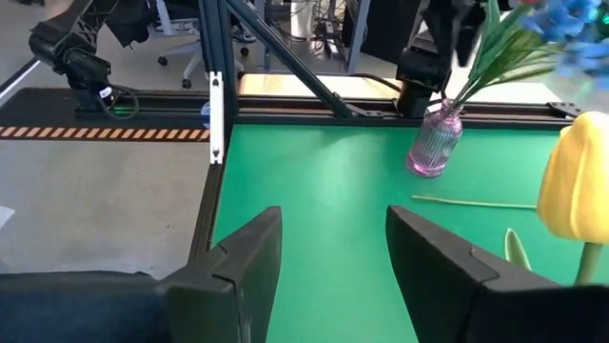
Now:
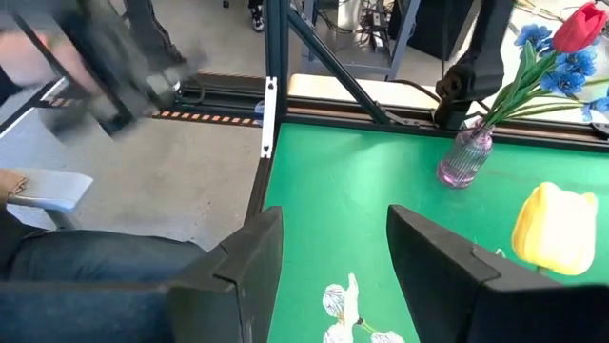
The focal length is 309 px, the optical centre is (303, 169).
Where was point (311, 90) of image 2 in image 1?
[264, 89]
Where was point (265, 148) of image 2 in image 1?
[215, 152]
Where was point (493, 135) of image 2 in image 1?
[460, 118]
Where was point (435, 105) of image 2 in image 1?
[396, 95]
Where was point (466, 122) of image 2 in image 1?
[430, 108]
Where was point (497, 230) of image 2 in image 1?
[476, 217]
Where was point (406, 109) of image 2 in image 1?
[367, 100]
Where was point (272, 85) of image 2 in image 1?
[217, 81]
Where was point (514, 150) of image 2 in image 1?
[480, 134]
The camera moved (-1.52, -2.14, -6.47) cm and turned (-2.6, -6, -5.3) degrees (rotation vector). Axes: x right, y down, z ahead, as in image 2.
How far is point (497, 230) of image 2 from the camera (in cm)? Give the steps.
Same point in image 1: (476, 217)
Lens distortion: small
Corrected for the turn = (476, 217) rotated by (2.6, 6, 5.3) degrees = (515, 224)
Disparity in x = 515 − 497 = 18 px
Pixels from centre = 515 − 303 = 212 px
Depth = (focal length × move right − pixels from centre × move ahead) / disparity = (309 × (-1.52) − 212 × (-6.47)) / 18 = (-469.68 − (-1371.64)) / 18 = 901.96 / 18 = 50.1 cm
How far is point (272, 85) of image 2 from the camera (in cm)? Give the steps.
Same point in image 1: (217, 81)
Lens distortion: small
Corrected for the turn = (217, 81) rotated by (2.6, 6, 5.3) degrees = (259, 62)
Disparity in y = 62 − 85 = -23 px
Pixels from centre = 62 − 169 = -107 px
Depth = (focal length × move down − pixels from centre × move ahead) / disparity = (309 × (-2.14) − (-107) × (-6.47)) / (-23) = (-661.26 − 692.29) / (-23) = -1353.55 / (-23) = 58.9 cm
